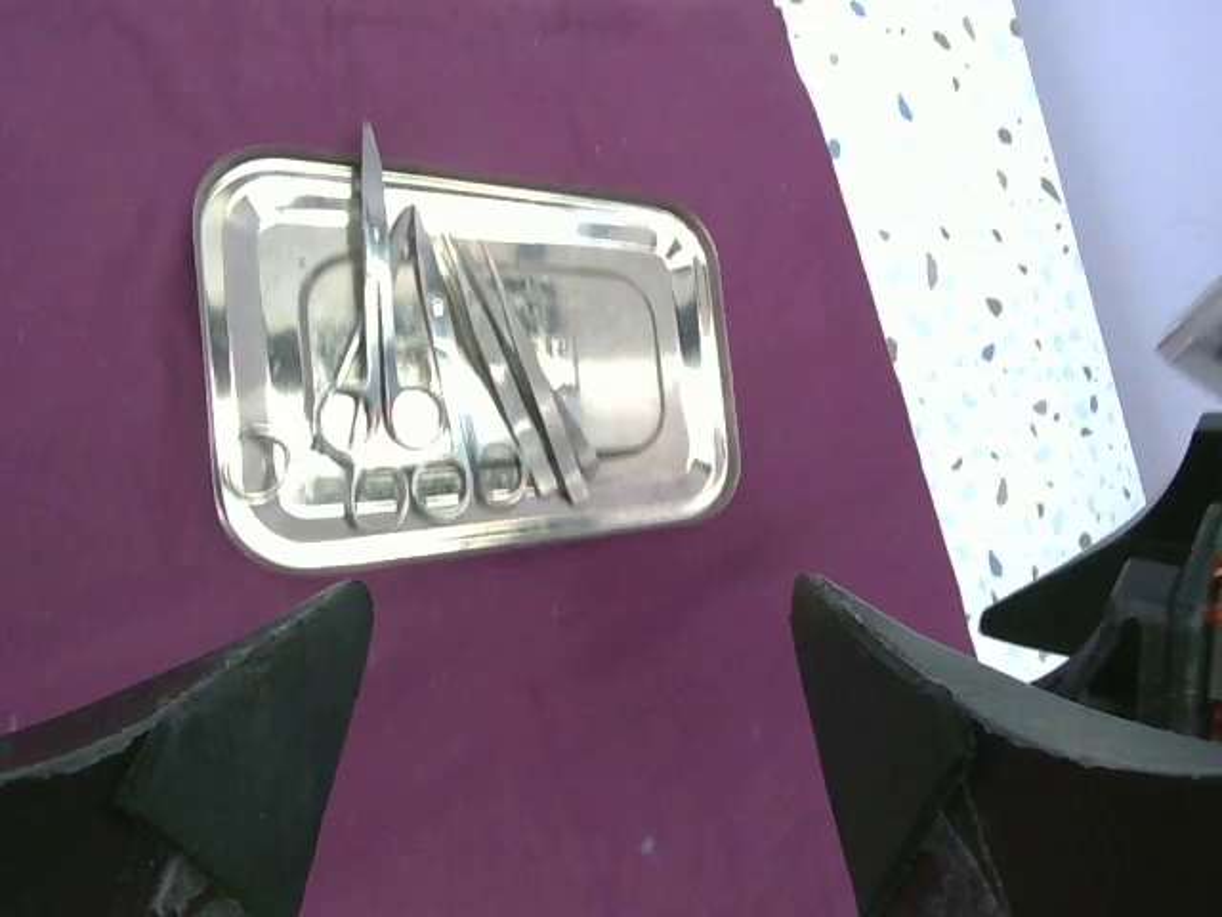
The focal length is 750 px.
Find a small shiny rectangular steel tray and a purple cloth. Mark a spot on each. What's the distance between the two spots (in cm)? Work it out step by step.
Small shiny rectangular steel tray: pixel (608, 285), depth ≈ 37.0 cm
Purple cloth: pixel (579, 740), depth ≈ 33.8 cm
Difference in the image plane ≈ 21.5 cm
Depth difference = 37.0 - 33.8 = 3.2 cm
Straight-line distance = √(difference in the image plane² + depth difference²) = √(21.5² + 3.2²) = 21.7 cm
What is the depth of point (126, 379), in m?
0.262
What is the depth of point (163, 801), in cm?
7.8
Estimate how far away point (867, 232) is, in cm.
48.4
